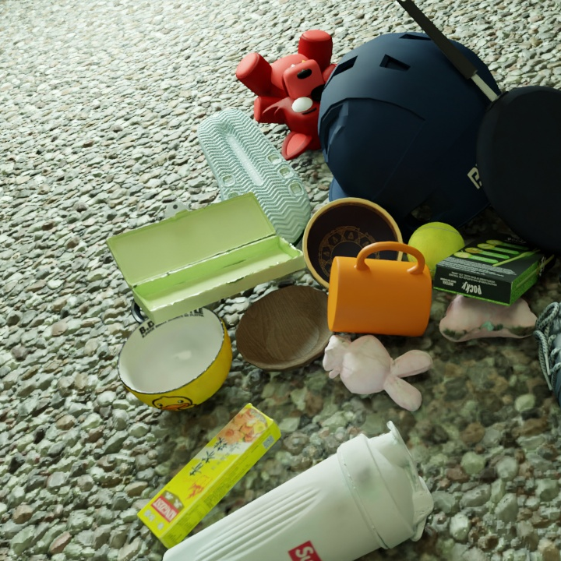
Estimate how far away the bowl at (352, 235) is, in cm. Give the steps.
Edge pixels: (303, 255), (393, 219)
Actual size parallel to the image plane ~ 11.2 cm
Apparent size = sqrt((393 - 303)**2 + (255 - 219)**2) = 97 px
Focal length ~ 710 px
Distance = focal length * actual size / apparent size = 710 * 11.2 / 97 = 82.0 cm
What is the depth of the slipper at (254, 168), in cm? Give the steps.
Edge pixels: (201, 122), (297, 243)
Actual size parallel to the image plane ~ 20.5 cm
Apparent size = sqrt((297 - 201)**2 + (243 - 122)**2) = 154 px
Distance = focal length * actual size / apparent size = 710 * 20.5 / 154 = 94.5 cm
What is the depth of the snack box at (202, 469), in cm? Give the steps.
Edge pixels: (152, 533), (270, 417)
Actual size parallel to the image plane ~ 15.9 cm
Apparent size = sqrt((270 - 152)**2 + (533 - 417)**2) = 165 px
Distance = focal length * actual size / apparent size = 710 * 15.9 / 165 = 68.4 cm
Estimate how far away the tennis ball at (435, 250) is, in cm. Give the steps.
Edge pixels: (425, 264), (459, 232)
Actual size parallel to the image plane ~ 5.2 cm
Apparent size = sqrt((459 - 425)**2 + (264 - 232)**2) = 47 px
Distance = focal length * actual size / apparent size = 710 * 5.2 / 47 = 78.6 cm
